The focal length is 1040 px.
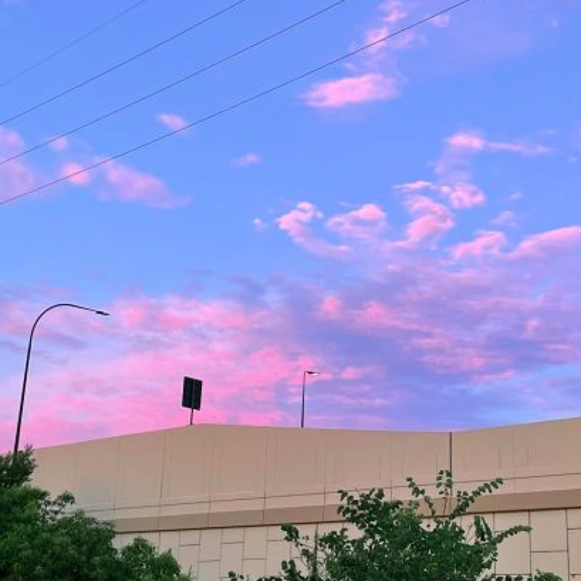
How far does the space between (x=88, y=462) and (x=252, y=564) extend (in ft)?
35.4

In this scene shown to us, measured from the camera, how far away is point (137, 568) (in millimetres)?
11419

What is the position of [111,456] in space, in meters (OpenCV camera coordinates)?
(-7.39, 6.85, 42.83)

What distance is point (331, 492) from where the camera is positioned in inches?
1349

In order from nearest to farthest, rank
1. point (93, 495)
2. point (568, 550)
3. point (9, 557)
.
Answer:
point (9, 557) < point (568, 550) < point (93, 495)

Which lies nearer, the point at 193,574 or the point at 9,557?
the point at 9,557

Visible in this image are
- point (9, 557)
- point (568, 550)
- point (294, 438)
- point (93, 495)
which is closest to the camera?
point (9, 557)

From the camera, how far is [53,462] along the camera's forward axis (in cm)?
4564

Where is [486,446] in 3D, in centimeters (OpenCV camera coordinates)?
(580, 463, 3119)

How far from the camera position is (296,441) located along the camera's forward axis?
35.9m

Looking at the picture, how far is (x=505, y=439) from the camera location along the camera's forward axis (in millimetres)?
30841

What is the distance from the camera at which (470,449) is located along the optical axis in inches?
1240

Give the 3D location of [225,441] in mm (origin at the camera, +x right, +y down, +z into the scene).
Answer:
(-2403, 5507, 38142)

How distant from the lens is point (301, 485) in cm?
3524

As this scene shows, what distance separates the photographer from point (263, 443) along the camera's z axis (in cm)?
3685

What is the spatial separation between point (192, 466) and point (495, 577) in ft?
85.5

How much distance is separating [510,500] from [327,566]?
56.3 ft

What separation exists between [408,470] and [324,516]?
11.1 feet

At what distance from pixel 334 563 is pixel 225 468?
24439mm

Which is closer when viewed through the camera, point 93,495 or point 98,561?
point 98,561

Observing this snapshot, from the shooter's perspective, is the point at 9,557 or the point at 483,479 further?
the point at 483,479

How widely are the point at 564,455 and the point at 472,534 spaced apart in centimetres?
342

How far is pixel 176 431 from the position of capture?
4013cm
